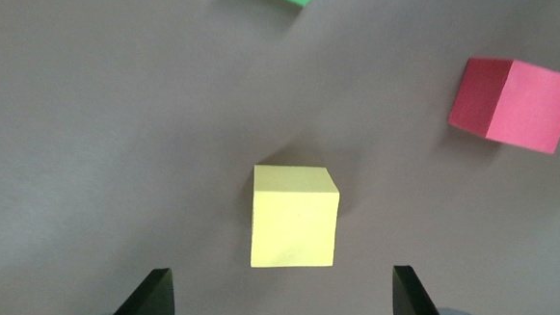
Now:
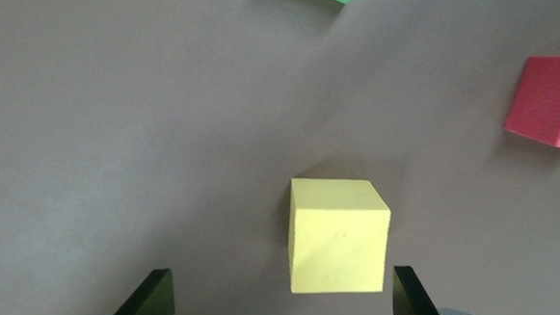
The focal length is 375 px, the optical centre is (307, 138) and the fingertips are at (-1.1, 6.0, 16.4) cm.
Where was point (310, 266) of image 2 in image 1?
[268, 243]
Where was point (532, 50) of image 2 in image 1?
[472, 52]
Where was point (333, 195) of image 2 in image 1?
[290, 179]
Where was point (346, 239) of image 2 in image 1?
[301, 219]
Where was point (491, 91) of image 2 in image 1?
[435, 89]
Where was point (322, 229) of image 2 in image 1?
[279, 210]
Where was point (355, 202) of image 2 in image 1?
[309, 186]
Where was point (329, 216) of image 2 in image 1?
[284, 197]
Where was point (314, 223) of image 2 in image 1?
[272, 205]
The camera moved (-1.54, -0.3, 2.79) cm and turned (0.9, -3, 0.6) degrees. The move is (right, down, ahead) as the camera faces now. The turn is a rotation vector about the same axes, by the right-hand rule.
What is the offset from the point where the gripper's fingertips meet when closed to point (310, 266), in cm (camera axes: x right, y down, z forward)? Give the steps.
Match in image 1: (268, 243)
Lens distortion: small
Without the rotation = (268, 243) rotated by (-0.9, 3, -0.6) degrees = (289, 249)
Parallax in x = 289 - 310 = -21 px
Pixels from centre = 289 - 307 = -18 px
Depth = (focal length * move right - pixels from centre * move ahead) / parallax = (375 * (-1.54) - (-18) * 2.79) / (-21) = (-577.5 - (-50.22)) / (-21) = -527.28 / (-21) = 25.1 cm
Right of the camera = (x - centre x) * depth / focal length = (310 - 307) * 25.1 / 375 = 0.2 cm
Down from the camera = (y - centre y) * depth / focal length = (266 - 138) * 25.1 / 375 = 8.6 cm
From the fingertips = (right, down, depth) - fingertips = (0.2, 8.6, 25.1) - (-1.1, 6.0, 16.4) = (1.3, 2.6, 8.7) cm
Would closing now pinch that exact spot? no
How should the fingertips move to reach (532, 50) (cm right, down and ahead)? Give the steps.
Match in image 1: (472, 52)
Lens distortion: small
Without the rotation = (472, 52) rotated by (-0.9, 3, -0.6) degrees = (494, 54)
Parallax in x = 494 - 532 = -38 px
Pixels from centre = 494 - 307 = 187 px
Depth = (focal length * move right - pixels from centre * move ahead) / parallax = (375 * (-1.54) - 187 * 2.79) / (-38) = (-577.5 - 521.73) / (-38) = -1099.23 / (-38) = 28.9 cm
Right of the camera ≈ 17.6 cm
Down from the camera ≈ -6.9 cm
From the fingertips = (right, down, depth) - fingertips = (17.6, -6.9, 28.9) - (-1.1, 6.0, 16.4) = (18.7, -12.9, 12.5) cm
Would closing now pinch that exact spot? no
